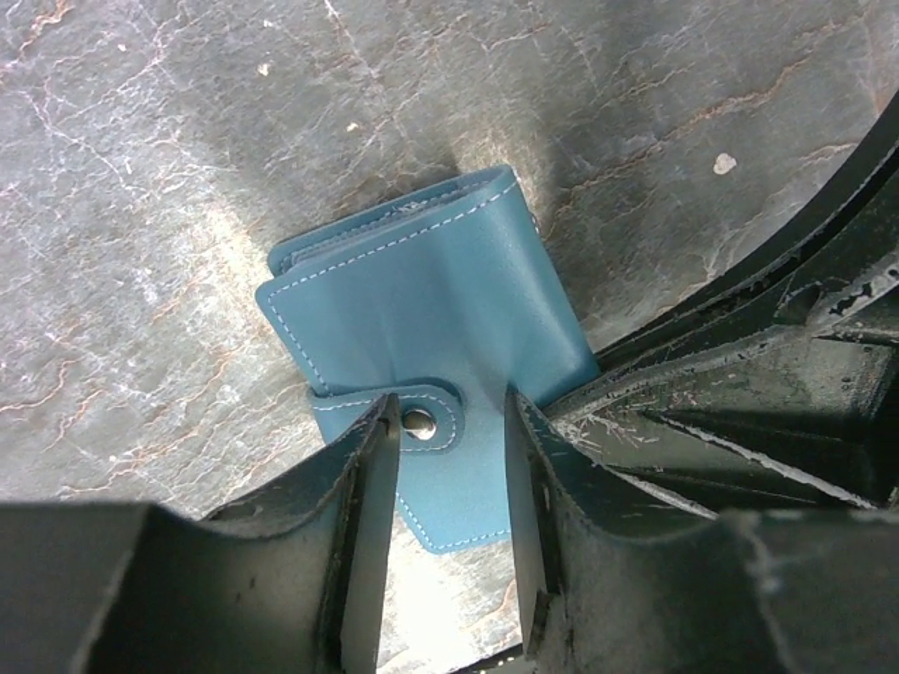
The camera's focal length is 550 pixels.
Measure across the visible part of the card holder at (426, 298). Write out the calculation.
Actual span ≈ 7.6 cm
Opposite edges: (319, 422), (572, 312)
Span in the image = √((572 − 319)² + (422 − 312)²) = 276 px
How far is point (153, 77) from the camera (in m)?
0.139
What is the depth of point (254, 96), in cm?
14.4
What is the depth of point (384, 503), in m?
0.124
